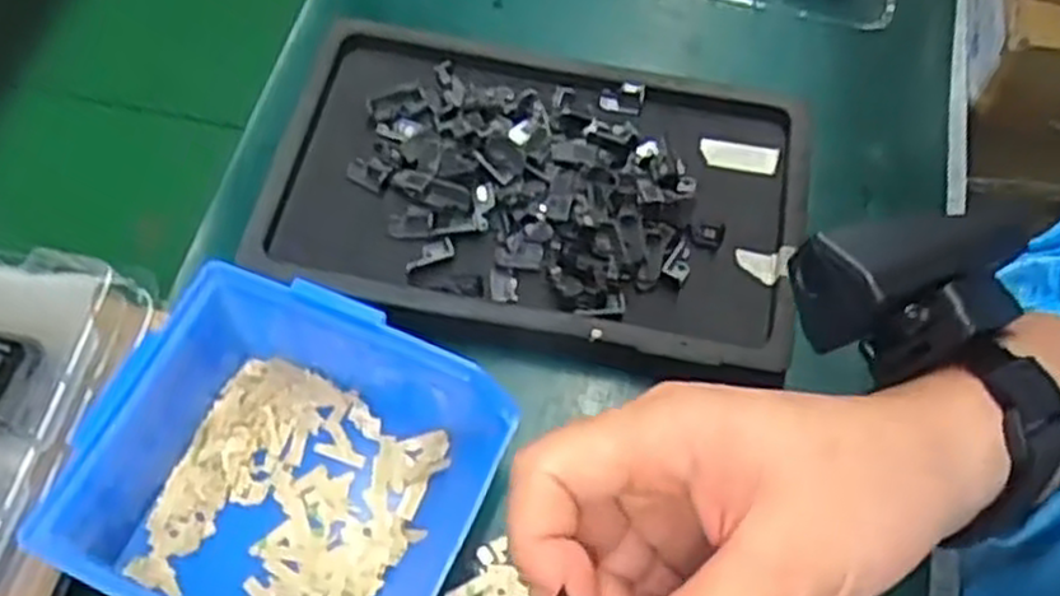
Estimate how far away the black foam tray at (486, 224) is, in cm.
43.8
